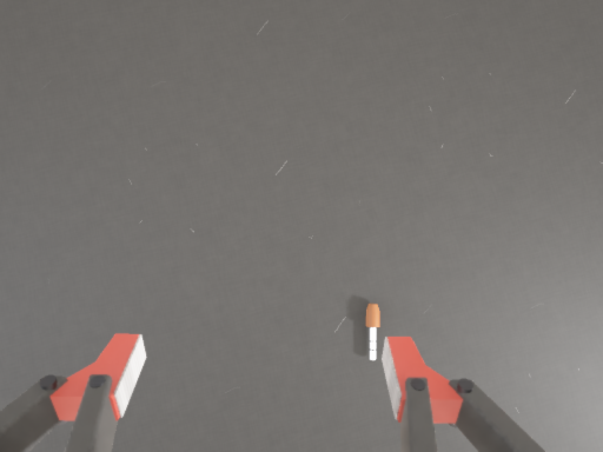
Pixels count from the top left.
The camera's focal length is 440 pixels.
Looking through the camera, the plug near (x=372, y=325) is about 0.39 meters away.
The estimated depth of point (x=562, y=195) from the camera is 0.42 meters.
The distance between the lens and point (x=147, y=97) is 0.41 meters.
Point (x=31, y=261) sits 0.40 meters from the camera.
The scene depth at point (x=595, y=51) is 0.44 meters.
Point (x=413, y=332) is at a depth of 0.41 meters.
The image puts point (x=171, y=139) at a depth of 0.41 meters.
